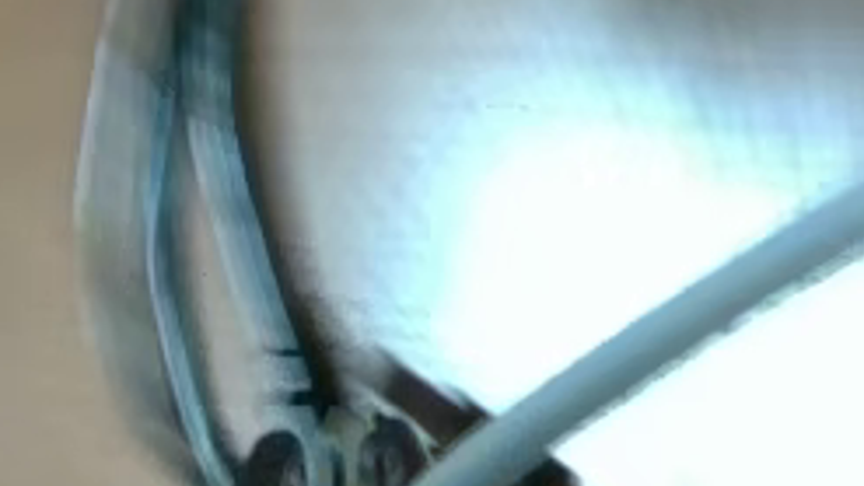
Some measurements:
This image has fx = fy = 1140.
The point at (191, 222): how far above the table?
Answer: The point at (191, 222) is 0.0 cm above the table.
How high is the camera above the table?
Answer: The camera is 11.9 cm above the table.
